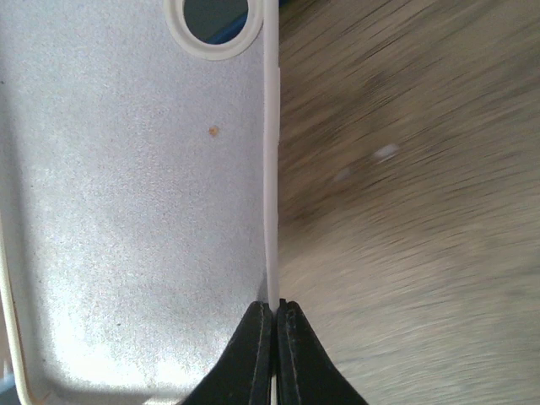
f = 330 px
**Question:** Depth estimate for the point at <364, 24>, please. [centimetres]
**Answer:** 11.5 centimetres

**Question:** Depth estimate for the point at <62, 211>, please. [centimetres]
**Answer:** 14.9 centimetres

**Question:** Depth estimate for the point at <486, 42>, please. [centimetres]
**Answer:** 10.2 centimetres

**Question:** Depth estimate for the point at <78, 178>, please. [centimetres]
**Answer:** 14.6 centimetres

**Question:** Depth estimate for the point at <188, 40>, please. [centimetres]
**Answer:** 13.3 centimetres

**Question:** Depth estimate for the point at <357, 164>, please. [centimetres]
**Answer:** 12.5 centimetres

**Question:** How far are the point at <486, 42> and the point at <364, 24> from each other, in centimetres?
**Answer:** 3.9 centimetres

